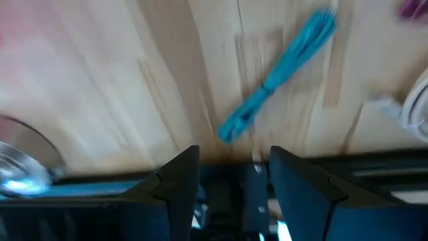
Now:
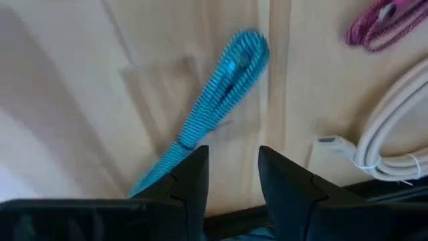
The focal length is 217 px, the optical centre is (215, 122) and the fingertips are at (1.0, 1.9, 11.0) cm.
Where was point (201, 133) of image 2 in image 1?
[279, 82]
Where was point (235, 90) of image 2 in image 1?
[308, 49]
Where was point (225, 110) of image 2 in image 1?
[300, 65]
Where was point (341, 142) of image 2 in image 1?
[388, 102]
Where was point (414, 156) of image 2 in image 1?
out of view
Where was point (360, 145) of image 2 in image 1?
[405, 107]
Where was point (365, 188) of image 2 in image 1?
[409, 151]
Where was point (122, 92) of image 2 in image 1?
[231, 50]
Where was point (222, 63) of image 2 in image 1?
[302, 31]
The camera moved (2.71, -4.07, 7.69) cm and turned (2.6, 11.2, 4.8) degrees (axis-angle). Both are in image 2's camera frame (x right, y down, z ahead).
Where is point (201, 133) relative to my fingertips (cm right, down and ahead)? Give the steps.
Same point in image 1: (279, 82)
Lens distortion: small
With the camera's turn undone = (279, 82) rotated by (-2.6, -11.2, -4.8) degrees = (232, 90)
Shift in y = 90 − 133 = -43 px
Pixels from centre = 90 − 122 = -32 px
Depth = (focal length × move down − pixels from centre × move ahead) ÷ shift = (217 × (-4.07) − (-32) × 7.69) ÷ (-43) = (-883.19 − (-246.08)) ÷ (-43) = -637.11 ÷ (-43) = 14.8 cm
Right of the camera = (x − centre x) × depth ÷ focal length = (201 − 215) × 14.8 ÷ 217 = -1.0 cm
Down from the camera = (y − centre y) × depth ÷ focal length = (133 − 122) × 14.8 ÷ 217 = 0.8 cm
From the fingertips = (right, down, depth) − fingertips = (-1.0, 0.8, 14.8) − (1.0, 1.9, 11.0) = (-2.0, -1.1, 3.8) cm
Is that point where the fingertips would close? no
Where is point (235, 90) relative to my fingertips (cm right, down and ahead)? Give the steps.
Same point in image 1: (308, 49)
Lens distortion: small
With the camera's turn undone = (308, 49) rotated by (-2.6, -11.2, -4.8) degrees = (255, 58)
Shift in y = 58 − 90 = -32 px
Pixels from centre = 58 − 122 = -64 px
Depth = (focal length × move down − pixels from centre × move ahead) ÷ shift = (217 × (-4.07) − (-64) × 7.69) ÷ (-32) = (-883.19 − (-492.16)) ÷ (-32) = -391.03 ÷ (-32) = 12.2 cm
Right of the camera = (x − centre x) × depth ÷ focal length = (235 − 215) × 12.2 ÷ 217 = 1.1 cm
Down from the camera = (y − centre y) × depth ÷ focal length = (90 − 122) × 12.2 ÷ 217 = -1.8 cm
From the fingertips = (right, down, depth) − fingertips = (1.1, -1.8, 12.2) − (1.0, 1.9, 11.0) = (0.1, -3.7, 1.2) cm
Is that point where the fingertips would close? no
